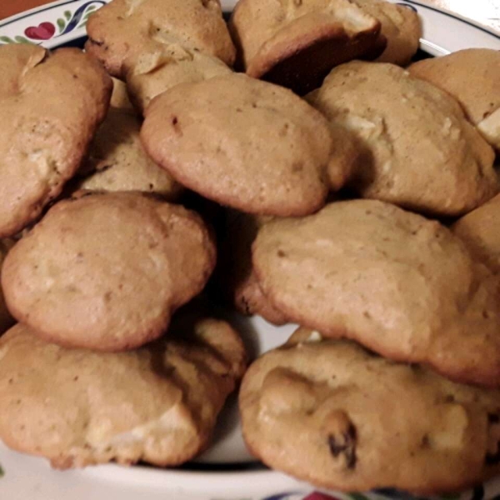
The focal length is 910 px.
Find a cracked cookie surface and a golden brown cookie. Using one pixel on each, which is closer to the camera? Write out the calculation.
Cracked cookie surface: pixel (409, 139), depth ~ 31.8 cm
Golden brown cookie: pixel (244, 145), depth ~ 27.9 cm
Depths: 27.9 < 31.8
Closer: golden brown cookie
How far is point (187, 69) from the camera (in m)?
0.331
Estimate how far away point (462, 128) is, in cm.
32.9
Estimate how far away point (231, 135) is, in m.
0.280
